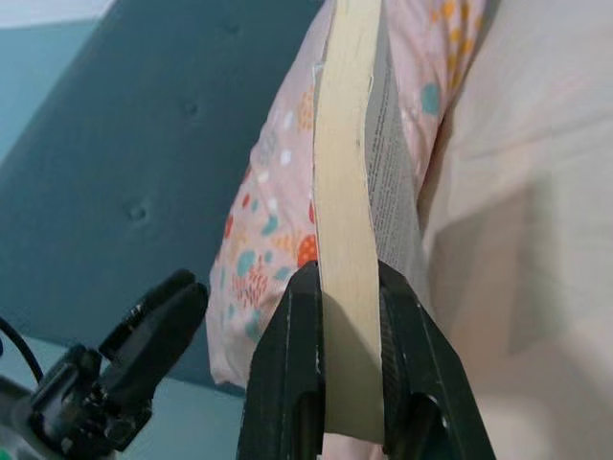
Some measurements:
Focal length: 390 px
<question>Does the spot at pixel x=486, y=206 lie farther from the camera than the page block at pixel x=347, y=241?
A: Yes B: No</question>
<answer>A</answer>
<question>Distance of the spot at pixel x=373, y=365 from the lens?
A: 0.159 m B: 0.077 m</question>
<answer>B</answer>
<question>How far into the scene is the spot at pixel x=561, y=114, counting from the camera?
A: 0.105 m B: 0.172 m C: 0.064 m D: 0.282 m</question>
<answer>D</answer>
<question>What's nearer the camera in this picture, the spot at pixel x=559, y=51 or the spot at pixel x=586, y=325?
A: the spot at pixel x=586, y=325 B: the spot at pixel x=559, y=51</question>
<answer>A</answer>
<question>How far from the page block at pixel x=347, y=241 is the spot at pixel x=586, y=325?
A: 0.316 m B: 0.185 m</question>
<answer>B</answer>
